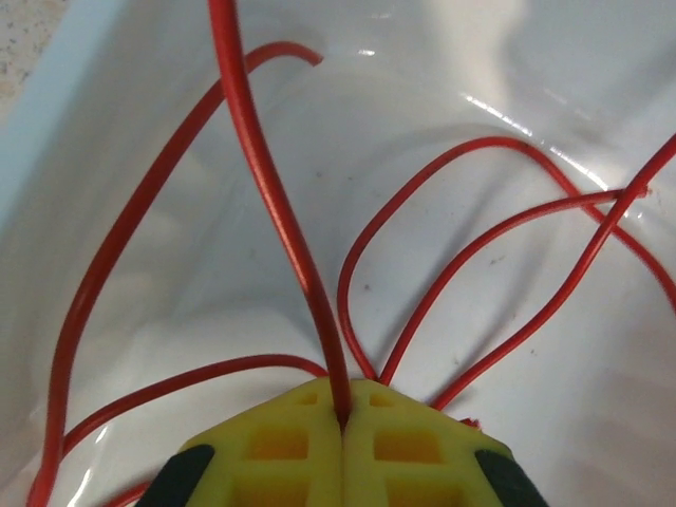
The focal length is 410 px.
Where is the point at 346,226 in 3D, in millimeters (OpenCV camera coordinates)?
(3, -8, 118)

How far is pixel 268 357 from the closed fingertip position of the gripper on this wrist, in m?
0.030

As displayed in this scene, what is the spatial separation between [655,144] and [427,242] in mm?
65

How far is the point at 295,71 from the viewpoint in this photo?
0.109 m

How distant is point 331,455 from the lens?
6.1 cm

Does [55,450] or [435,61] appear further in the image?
[435,61]

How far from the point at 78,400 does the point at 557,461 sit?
5.53 inches

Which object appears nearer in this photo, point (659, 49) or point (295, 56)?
point (659, 49)

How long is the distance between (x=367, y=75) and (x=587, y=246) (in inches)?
3.49

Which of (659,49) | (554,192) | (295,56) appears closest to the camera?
(659,49)

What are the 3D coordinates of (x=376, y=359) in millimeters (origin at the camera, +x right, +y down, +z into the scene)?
(11, 31, 121)

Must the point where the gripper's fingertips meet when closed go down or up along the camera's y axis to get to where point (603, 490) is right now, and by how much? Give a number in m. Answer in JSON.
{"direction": "down", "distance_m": 0.037}

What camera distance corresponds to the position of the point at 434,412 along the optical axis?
0.074 metres

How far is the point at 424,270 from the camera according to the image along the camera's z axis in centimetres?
12.3

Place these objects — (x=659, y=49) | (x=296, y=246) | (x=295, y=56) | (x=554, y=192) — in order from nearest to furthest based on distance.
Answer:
(x=296, y=246) < (x=659, y=49) < (x=295, y=56) < (x=554, y=192)

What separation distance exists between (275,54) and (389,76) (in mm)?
33

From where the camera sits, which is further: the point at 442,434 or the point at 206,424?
the point at 206,424

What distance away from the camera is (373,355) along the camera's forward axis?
121 mm

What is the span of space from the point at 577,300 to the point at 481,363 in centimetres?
3.9

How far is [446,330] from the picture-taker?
125 millimetres

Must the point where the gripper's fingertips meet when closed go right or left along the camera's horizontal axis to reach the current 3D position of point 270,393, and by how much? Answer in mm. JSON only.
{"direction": "left", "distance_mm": 20}

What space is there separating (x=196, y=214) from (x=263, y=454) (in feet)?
0.204

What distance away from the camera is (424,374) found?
0.406 feet

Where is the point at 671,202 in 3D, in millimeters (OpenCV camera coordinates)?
(98, -15, 119)

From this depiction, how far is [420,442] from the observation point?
7.0 centimetres

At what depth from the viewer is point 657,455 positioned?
11.3 centimetres

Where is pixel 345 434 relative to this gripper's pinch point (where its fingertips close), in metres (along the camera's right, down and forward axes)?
(0.000, -0.005, -0.026)
